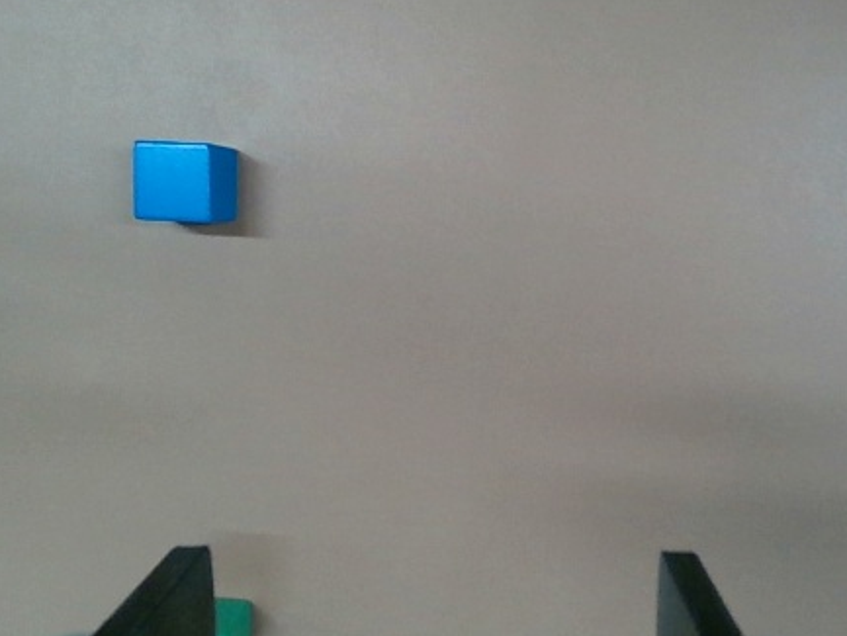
Judging by eye, the blue block at <182, 179> is 18.9 inches from the camera.
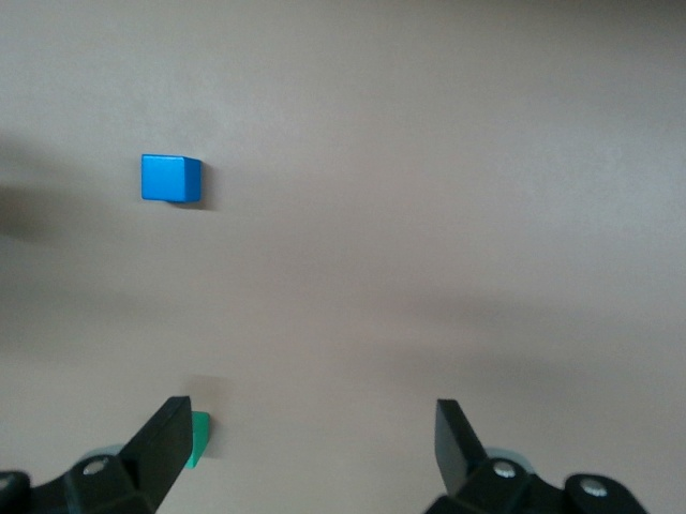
Judging by eye, the blue block at <169, 177> is 18.2 inches from the camera.
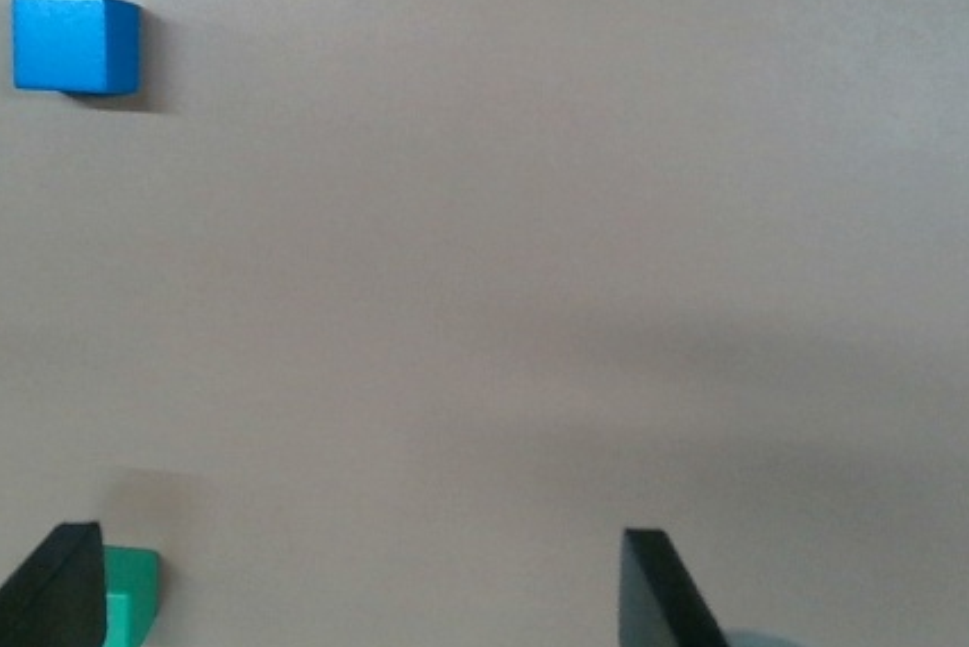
Judging by eye, the blue block at <73, 39> is 17.9 inches from the camera.
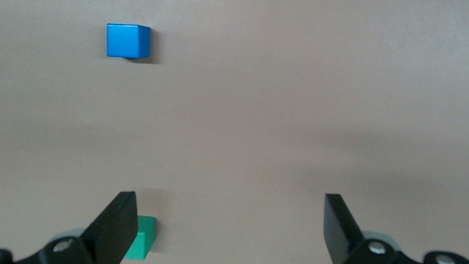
Judging by eye, the blue block at <127, 39> is 19.0 inches from the camera.
